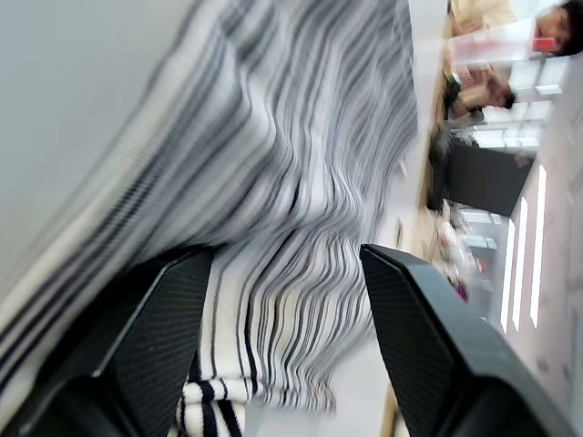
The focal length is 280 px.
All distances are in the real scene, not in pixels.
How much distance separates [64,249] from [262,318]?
0.266ft

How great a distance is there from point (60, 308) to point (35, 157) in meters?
0.035

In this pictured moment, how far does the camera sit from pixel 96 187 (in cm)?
6.7

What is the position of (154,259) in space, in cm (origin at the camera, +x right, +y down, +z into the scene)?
(-3.5, 0.6, 7.2)

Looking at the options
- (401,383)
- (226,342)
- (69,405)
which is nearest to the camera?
(69,405)

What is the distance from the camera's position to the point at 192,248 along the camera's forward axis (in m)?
0.083

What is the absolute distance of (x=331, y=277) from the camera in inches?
6.33

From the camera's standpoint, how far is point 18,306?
60 mm

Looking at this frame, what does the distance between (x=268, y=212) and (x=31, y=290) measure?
0.065 metres

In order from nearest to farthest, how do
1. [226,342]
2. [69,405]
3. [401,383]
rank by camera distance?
[69,405], [401,383], [226,342]

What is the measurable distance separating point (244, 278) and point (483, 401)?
8.0cm

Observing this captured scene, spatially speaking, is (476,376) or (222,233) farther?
(222,233)

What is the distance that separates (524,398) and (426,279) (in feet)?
0.091

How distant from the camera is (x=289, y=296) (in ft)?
0.448

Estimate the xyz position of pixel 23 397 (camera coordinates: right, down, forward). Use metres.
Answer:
(-0.058, 0.036, 0.059)

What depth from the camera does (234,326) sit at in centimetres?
11.1

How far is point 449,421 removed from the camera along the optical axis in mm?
58

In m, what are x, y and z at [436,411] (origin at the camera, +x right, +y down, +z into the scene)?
(0.032, 0.039, 0.060)

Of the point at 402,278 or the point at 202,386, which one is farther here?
the point at 202,386

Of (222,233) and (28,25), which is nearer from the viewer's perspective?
(28,25)

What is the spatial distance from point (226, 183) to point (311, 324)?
4.23 inches

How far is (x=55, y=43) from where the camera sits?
60mm

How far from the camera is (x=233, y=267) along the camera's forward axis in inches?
4.01
